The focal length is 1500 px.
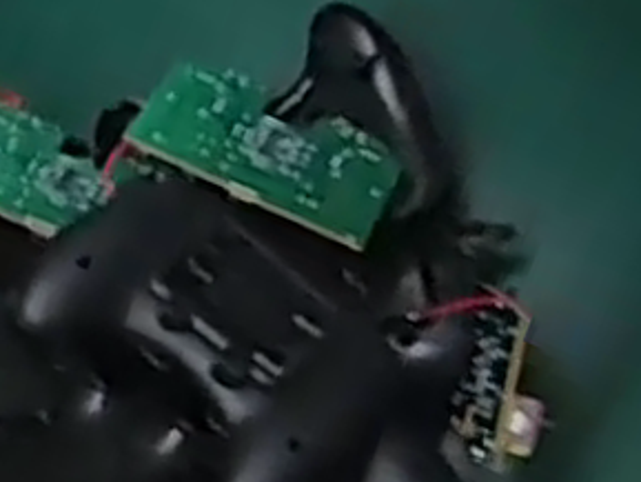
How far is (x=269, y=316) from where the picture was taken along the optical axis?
0.53 metres

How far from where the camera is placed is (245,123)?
55.9 centimetres

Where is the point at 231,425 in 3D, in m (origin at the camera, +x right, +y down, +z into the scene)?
(-0.029, 0.061, 0.499)

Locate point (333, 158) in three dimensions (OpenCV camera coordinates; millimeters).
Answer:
(5, -30, 560)

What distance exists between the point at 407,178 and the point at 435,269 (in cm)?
3.6

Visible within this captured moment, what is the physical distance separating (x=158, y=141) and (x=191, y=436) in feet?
0.36

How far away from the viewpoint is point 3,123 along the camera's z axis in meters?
0.56

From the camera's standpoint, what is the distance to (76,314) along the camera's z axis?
0.50 meters

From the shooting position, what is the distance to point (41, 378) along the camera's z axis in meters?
0.50

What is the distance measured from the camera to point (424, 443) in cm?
53.2

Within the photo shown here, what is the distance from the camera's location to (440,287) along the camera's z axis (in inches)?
22.54

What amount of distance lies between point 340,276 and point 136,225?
82 millimetres

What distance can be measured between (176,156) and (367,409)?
112 millimetres

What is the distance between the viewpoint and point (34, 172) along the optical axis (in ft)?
1.78

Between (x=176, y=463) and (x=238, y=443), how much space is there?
0.02m

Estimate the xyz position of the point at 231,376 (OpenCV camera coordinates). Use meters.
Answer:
(-0.029, 0.045, 0.501)

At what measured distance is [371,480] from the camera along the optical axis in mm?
510
